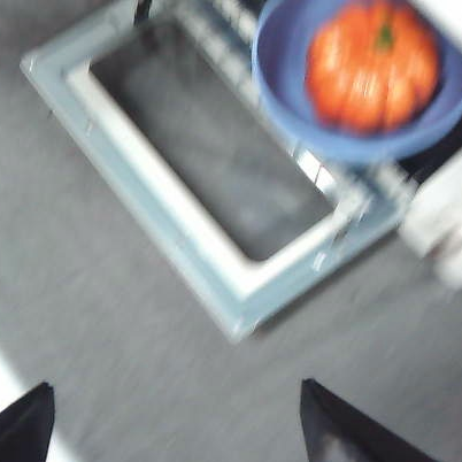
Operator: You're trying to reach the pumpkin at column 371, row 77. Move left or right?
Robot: Confirmed: right.
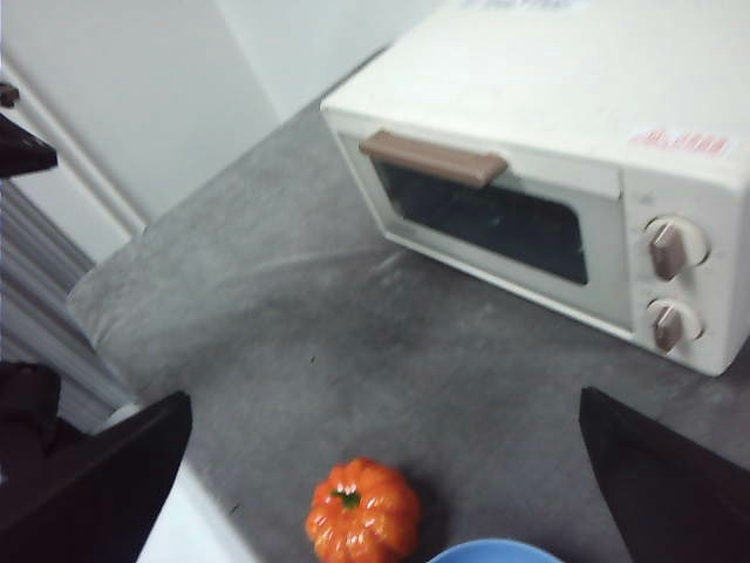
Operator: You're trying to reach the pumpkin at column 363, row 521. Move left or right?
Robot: Confirmed: left.
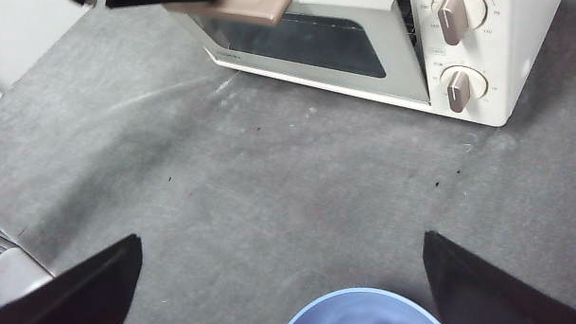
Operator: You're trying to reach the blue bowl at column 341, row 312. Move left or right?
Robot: Confirmed: right.
